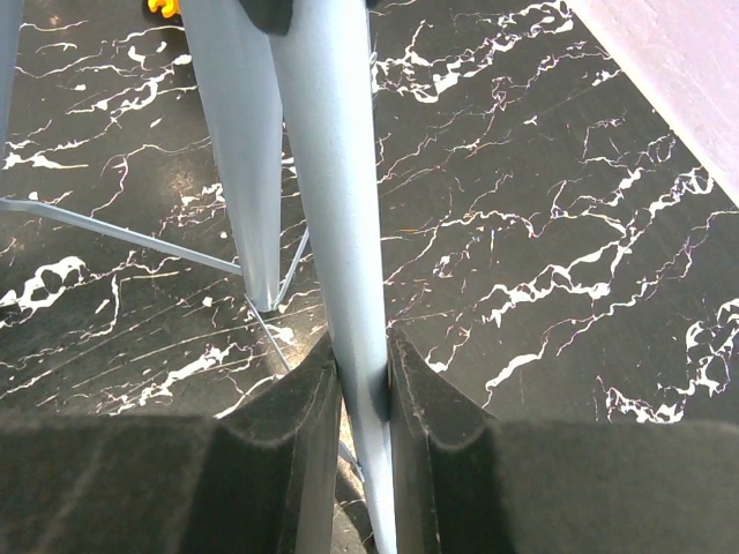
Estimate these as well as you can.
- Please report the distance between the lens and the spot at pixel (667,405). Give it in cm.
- 34.6 centimeters
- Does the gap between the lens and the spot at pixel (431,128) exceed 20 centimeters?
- yes
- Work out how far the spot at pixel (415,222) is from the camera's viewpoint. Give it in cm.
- 34.9 centimeters
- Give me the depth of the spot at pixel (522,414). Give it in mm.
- 321 millimeters
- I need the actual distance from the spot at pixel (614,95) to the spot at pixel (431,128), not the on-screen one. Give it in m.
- 0.198 meters
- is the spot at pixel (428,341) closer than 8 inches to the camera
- no
